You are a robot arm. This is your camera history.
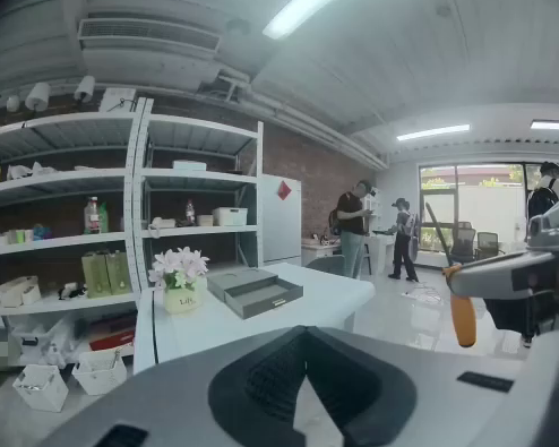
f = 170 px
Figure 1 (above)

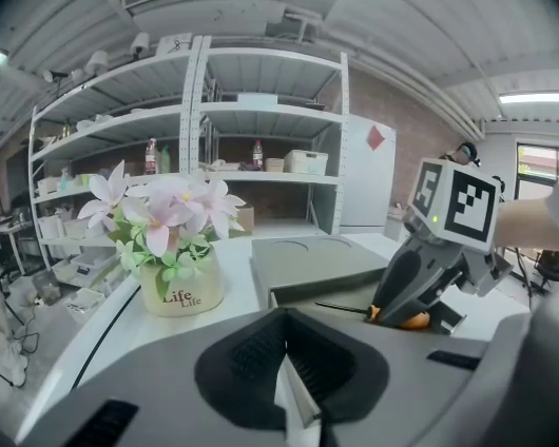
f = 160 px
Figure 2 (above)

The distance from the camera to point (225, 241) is 0.46 m.
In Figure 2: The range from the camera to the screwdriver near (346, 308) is 0.20 m.
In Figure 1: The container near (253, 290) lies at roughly 0.62 m from the camera.
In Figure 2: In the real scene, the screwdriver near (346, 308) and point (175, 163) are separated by 1.74 m, point to point.
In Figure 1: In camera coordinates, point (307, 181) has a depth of 2.78 m.
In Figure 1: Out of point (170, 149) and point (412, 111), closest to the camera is point (170, 149).
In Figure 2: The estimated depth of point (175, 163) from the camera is 1.34 m.
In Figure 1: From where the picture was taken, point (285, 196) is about 1.76 m away.
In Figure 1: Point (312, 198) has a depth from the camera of 2.84 m.
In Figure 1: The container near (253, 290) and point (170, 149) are 1.76 m apart.
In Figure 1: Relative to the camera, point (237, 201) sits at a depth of 1.96 m.
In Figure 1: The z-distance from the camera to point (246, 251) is 1.84 m.
